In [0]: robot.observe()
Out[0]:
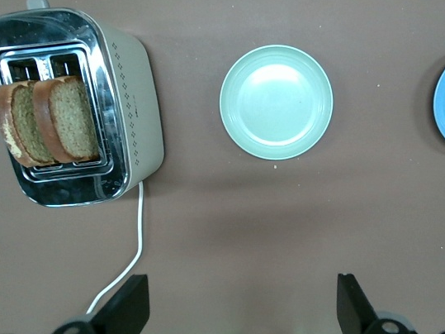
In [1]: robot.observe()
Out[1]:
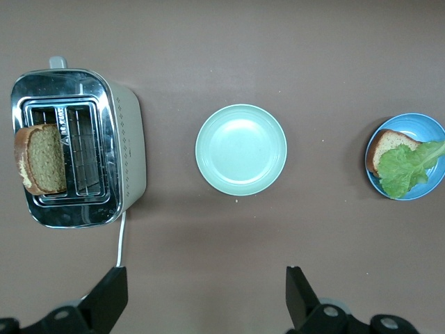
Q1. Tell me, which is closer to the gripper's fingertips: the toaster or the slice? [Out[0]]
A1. The slice

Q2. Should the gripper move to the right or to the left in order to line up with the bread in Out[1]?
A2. Left

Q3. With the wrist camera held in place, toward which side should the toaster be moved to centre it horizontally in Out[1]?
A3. Right

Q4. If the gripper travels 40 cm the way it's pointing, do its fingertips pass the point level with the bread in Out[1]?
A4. Yes

